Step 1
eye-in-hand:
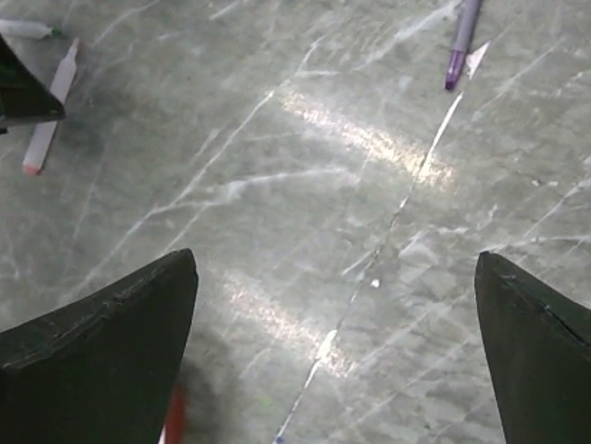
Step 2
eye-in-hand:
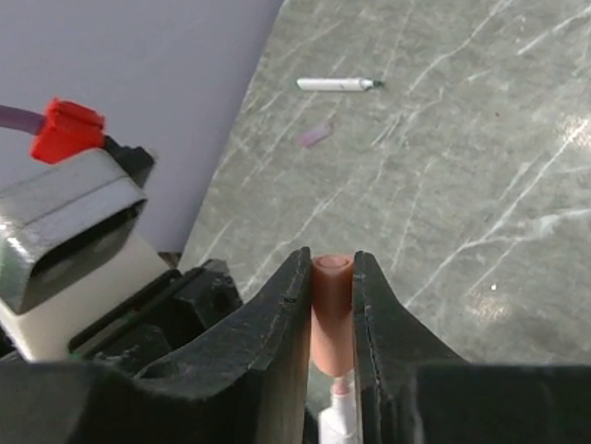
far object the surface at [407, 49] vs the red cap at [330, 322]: The surface at [407, 49]
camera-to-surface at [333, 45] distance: 0.56 m
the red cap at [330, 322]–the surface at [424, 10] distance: 0.40 m
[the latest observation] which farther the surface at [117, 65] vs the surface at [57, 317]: The surface at [117, 65]
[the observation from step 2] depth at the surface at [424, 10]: 0.47 m
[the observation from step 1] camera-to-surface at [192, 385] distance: 0.41 m
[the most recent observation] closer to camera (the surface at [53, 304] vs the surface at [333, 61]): The surface at [53, 304]
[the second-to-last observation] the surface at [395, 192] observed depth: 0.37 m
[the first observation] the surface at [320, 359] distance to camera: 0.38 m
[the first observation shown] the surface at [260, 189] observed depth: 0.40 m
